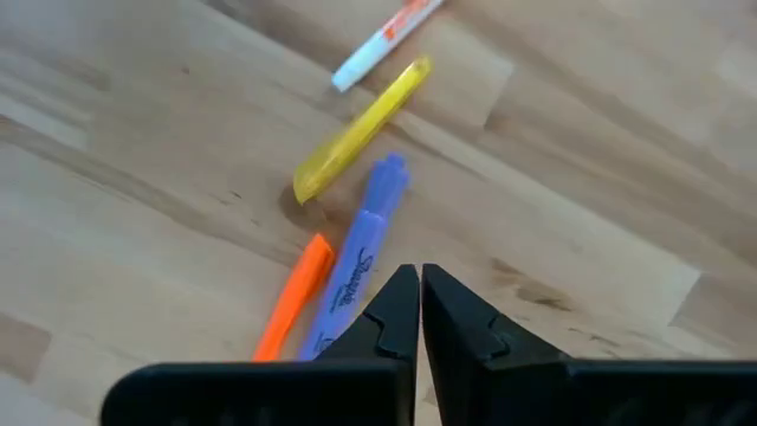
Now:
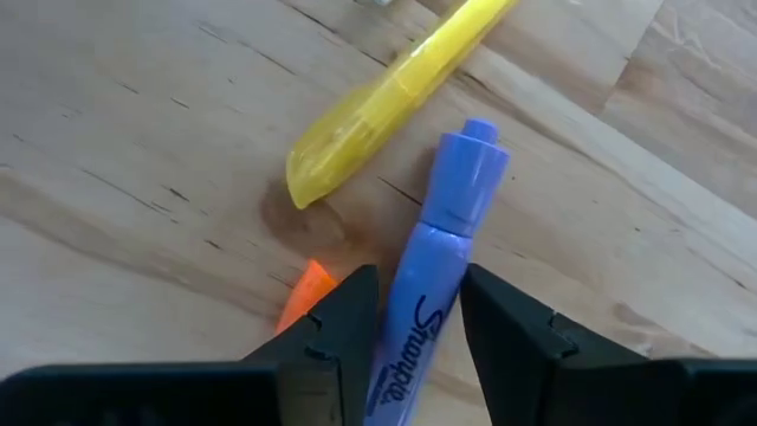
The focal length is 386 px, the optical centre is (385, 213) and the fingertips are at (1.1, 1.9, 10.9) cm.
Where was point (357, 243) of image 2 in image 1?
[333, 221]
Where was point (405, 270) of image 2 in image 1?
[353, 234]
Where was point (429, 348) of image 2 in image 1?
[365, 275]
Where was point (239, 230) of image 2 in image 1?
[268, 214]
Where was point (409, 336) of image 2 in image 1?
[355, 269]
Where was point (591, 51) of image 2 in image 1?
[466, 109]
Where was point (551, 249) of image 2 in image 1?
[447, 223]
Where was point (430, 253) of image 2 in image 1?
[367, 224]
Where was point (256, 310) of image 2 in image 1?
[279, 258]
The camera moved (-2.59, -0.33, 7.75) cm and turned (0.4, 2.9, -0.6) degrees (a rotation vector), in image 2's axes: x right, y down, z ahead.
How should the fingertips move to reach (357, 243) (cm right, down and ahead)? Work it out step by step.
Match in image 1: (333, 221)
Lens distortion: small
Corrected for the turn = (333, 221) rotated by (-0.4, -2.9, 0.6) degrees = (313, 223)
Disparity in x = 313 - 357 = -44 px
Pixels from centre = 313 - 385 = -72 px
Depth = (focal length * move right - pixels from centre * move ahead) / disparity = (386 * (-2.59) - (-72) * 7.75) / (-44) = (-999.74 - (-558)) / (-44) = -441.74 / (-44) = 10.0 cm
Right of the camera = (x - centre x) * depth / focal length = (357 - 385) * 10.0 / 386 = -0.7 cm
Down from the camera = (y - centre y) * depth / focal length = (243 - 213) * 10.0 / 386 = 0.8 cm
Offset = (right, down, depth) - fingertips = (-0.7, 0.8, 10.0) - (1.1, 1.9, 10.9) = (-1.8, -1.1, -0.9) cm
Is that point where the fingertips would close? maybe
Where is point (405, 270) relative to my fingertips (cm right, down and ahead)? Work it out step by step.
Match in image 1: (353, 234)
Lens distortion: small
Corrected for the turn = (353, 234) rotated by (-0.4, -2.9, 0.6) degrees = (333, 236)
Disparity in x = 333 - 405 = -72 px
Pixels from centre = 333 - 385 = -52 px
Depth = (focal length * move right - pixels from centre * move ahead) / disparity = (386 * (-2.59) - (-52) * 7.75) / (-72) = (-999.74 - (-403)) / (-72) = -596.74 / (-72) = 8.3 cm
Right of the camera = (x - centre x) * depth / focal length = (405 - 385) * 8.3 / 386 = 0.4 cm
Down from the camera = (y - centre y) * depth / focal length = (270 - 213) * 8.3 / 386 = 1.2 cm
Offset = (right, down, depth) - fingertips = (0.4, 1.2, 8.3) - (1.1, 1.9, 10.9) = (-0.7, -0.7, -2.6) cm
Is that point where the fingertips would close? maybe
